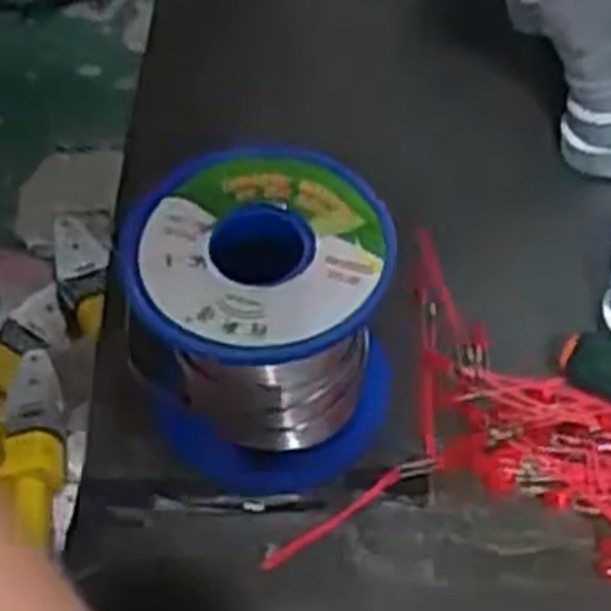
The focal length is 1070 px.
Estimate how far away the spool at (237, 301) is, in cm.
28.4
